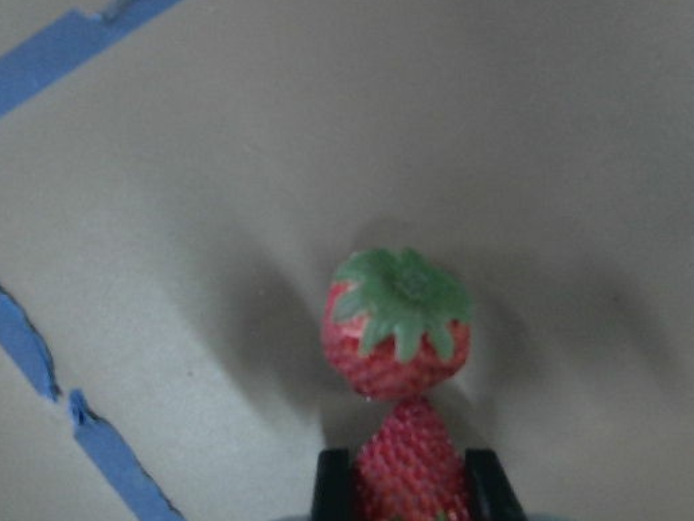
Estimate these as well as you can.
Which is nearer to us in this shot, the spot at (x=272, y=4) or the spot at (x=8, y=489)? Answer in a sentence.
The spot at (x=272, y=4) is nearer.
